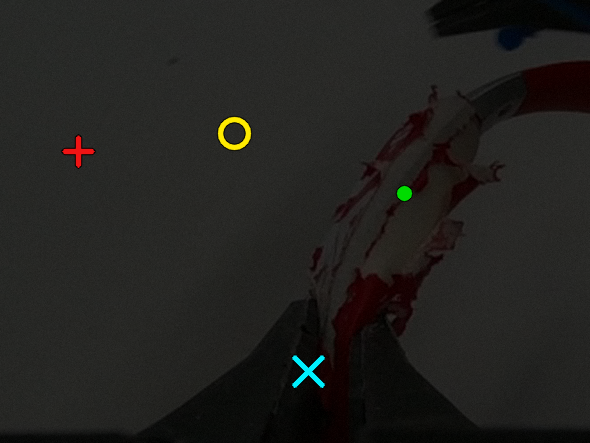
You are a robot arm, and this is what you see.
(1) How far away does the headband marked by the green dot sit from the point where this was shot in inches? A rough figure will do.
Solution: Roughly 5 inches.
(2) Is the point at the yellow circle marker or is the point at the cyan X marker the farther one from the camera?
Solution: The point at the yellow circle marker.
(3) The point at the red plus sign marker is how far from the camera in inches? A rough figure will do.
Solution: Roughly 18 inches.
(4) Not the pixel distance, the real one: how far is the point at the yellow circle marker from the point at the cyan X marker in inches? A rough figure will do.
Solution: Roughly 14 inches.
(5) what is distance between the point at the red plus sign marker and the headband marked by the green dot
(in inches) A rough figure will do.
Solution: Roughly 14 inches.
